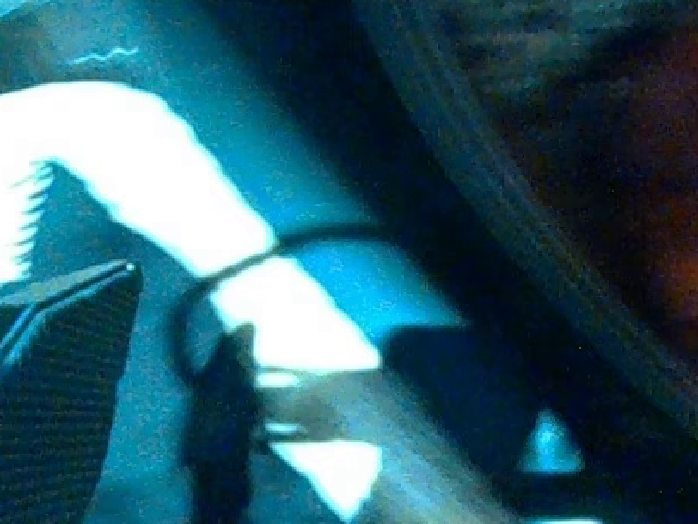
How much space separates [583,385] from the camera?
8.16 inches

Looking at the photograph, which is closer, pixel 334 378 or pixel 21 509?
pixel 21 509

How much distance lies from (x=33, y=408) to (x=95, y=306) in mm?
20

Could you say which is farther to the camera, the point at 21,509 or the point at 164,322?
the point at 164,322

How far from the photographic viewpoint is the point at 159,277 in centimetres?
20.0

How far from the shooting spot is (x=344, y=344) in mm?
194

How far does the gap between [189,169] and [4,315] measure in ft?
0.41

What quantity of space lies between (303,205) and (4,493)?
0.14 metres

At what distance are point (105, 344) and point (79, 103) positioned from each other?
127 mm

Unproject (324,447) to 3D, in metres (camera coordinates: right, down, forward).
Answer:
(-0.007, 0.050, 0.184)

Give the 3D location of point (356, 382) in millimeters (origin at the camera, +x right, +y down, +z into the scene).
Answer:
(2, 33, 191)

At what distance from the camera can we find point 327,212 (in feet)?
0.66

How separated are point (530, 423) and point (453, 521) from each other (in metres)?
0.04

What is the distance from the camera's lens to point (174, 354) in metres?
0.19

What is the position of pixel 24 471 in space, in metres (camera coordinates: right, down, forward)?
(-0.036, 0.023, 0.076)

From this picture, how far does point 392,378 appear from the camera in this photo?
0.20m

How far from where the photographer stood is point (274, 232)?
203 millimetres

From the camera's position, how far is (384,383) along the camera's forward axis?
19.4 cm

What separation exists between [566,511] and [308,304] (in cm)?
9.5

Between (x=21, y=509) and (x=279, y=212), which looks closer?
(x=21, y=509)

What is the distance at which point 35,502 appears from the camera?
0.08m
